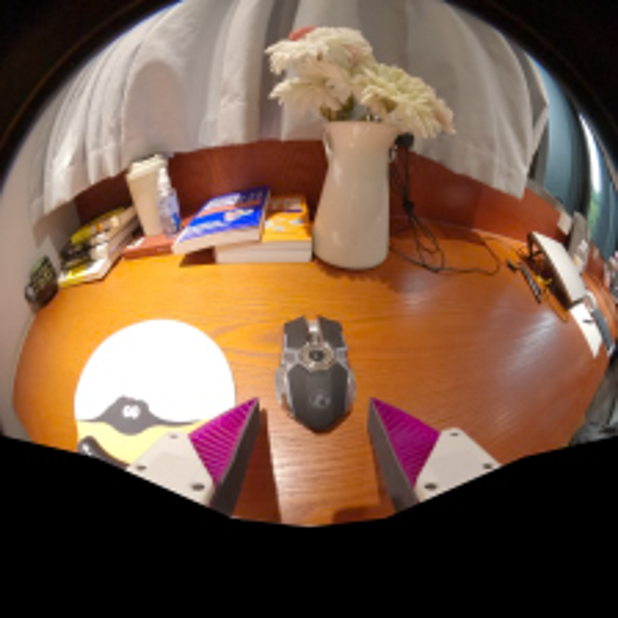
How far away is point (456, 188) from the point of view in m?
0.479

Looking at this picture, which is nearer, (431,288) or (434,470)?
(434,470)

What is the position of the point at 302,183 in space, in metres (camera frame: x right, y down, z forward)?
(-0.017, -0.274, 0.481)

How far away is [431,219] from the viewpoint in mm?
545

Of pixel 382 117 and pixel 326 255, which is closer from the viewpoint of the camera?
pixel 382 117

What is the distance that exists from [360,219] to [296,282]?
0.415 ft

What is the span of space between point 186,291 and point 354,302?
0.784 feet

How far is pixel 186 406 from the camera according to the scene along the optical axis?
195 mm

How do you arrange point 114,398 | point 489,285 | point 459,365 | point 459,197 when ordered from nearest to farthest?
point 114,398
point 459,365
point 489,285
point 459,197

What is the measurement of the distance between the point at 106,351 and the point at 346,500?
32.2cm

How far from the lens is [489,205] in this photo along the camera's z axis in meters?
0.499

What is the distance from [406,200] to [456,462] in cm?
38.2

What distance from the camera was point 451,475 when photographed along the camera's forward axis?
0.200 ft

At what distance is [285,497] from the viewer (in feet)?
0.480

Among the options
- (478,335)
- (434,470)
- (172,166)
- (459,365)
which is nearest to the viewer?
(434,470)

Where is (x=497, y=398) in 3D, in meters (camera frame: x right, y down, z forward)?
(0.222, 0.107, 0.201)

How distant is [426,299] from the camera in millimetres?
322

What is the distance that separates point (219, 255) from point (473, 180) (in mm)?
636

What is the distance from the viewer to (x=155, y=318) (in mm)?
278

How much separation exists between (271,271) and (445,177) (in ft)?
1.599

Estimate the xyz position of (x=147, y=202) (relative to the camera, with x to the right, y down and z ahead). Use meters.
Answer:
(-0.311, -0.202, 0.350)

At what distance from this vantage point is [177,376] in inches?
8.56

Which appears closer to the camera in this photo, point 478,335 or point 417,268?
point 478,335
